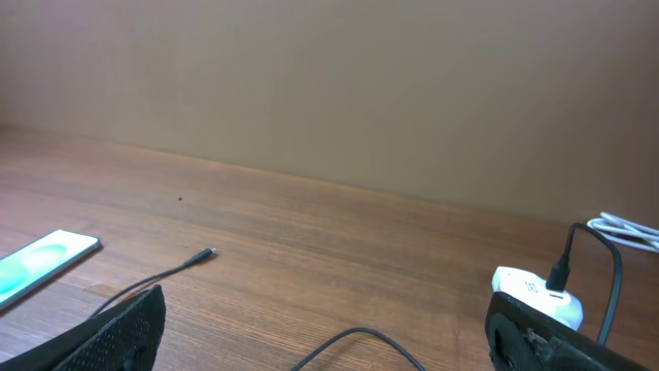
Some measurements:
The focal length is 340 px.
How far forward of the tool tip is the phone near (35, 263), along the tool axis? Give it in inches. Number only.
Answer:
8.9
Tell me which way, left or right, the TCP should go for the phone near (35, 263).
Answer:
left
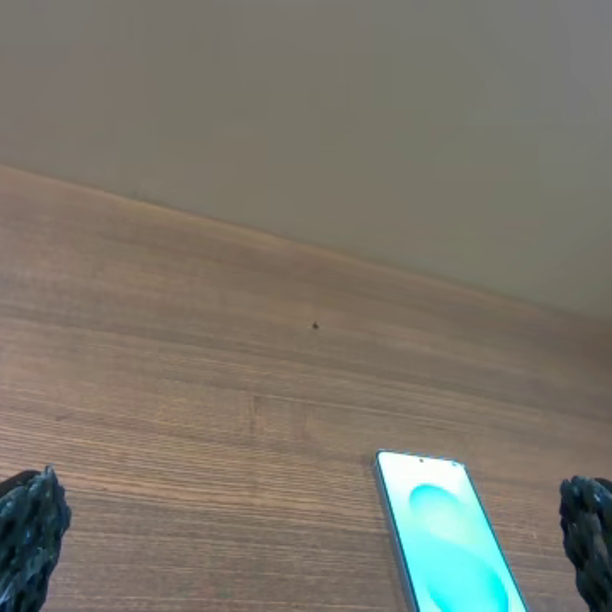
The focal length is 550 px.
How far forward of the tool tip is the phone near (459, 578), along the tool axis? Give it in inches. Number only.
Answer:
5.3
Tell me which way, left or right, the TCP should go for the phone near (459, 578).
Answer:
right
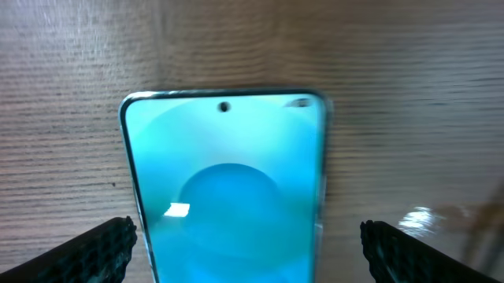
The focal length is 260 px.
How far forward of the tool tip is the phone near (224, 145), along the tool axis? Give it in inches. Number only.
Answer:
0.5
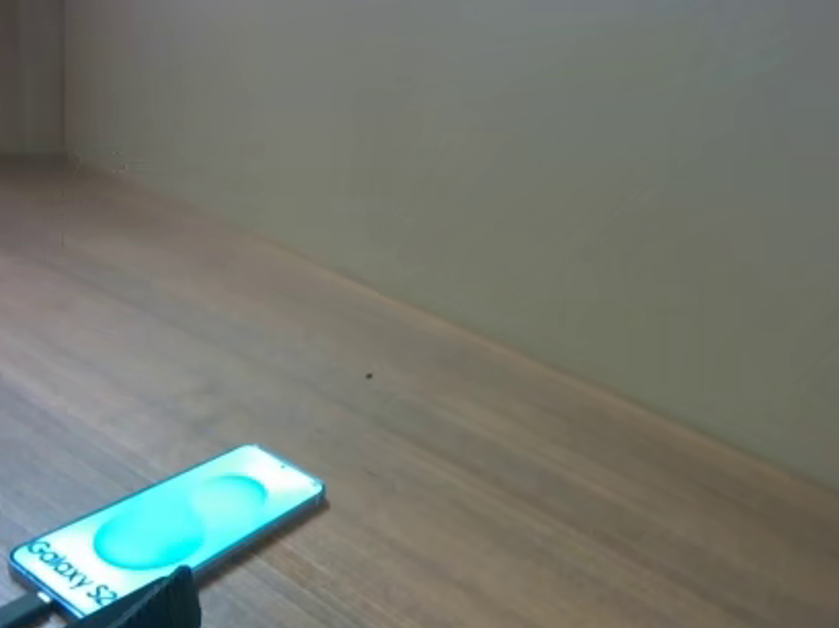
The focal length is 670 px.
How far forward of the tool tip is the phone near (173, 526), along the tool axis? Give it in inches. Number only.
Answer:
8.0
